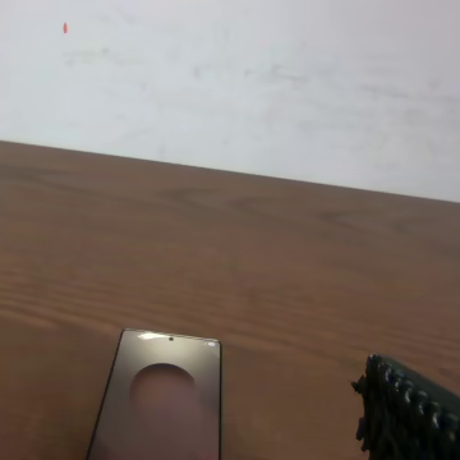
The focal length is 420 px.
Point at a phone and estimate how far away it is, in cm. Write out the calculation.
Location: (161, 406)
Endpoints: (103, 394), (219, 396)
Size in the image = √((219 − 103)² + (396 − 394)²) = 116 px
Physical size ≈ 7.9 cm
Depth = focal length × physical size / size in the image = 420 × 7.9 / 116 = 28.6 cm
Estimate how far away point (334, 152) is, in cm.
60.1
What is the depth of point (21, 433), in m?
0.248
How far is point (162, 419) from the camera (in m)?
0.267
